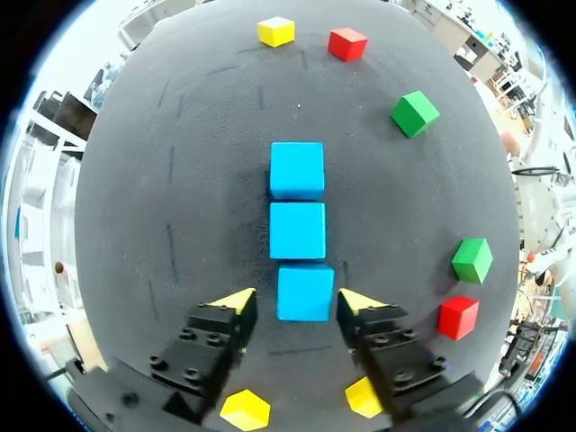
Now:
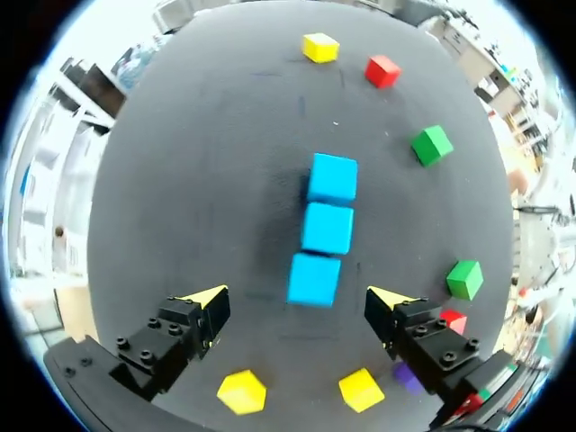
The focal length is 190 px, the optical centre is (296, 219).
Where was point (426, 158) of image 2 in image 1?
[409, 128]
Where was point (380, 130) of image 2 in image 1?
[352, 105]
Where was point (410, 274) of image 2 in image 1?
[409, 264]
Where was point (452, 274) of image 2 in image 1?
[457, 256]
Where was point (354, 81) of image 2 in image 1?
[317, 59]
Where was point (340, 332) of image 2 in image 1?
[336, 337]
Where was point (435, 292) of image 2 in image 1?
[440, 279]
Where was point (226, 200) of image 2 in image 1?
[191, 210]
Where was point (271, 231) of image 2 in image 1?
[241, 237]
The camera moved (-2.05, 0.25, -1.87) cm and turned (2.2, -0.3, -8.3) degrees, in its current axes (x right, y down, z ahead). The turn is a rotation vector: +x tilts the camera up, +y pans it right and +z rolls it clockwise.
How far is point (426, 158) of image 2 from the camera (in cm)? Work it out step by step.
In image 1: (409, 128)
Lens distortion: too large to triangulate
Estimated depth ≈ 15.3 cm
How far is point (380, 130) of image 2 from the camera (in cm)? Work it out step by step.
In image 1: (352, 105)
Lens distortion: too large to triangulate
Estimated depth ≈ 16.5 cm
